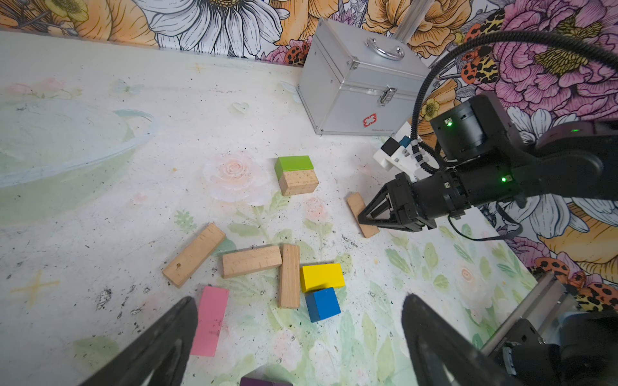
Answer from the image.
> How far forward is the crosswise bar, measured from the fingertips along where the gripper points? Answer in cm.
approx. 14.5 cm
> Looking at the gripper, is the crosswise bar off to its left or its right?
left
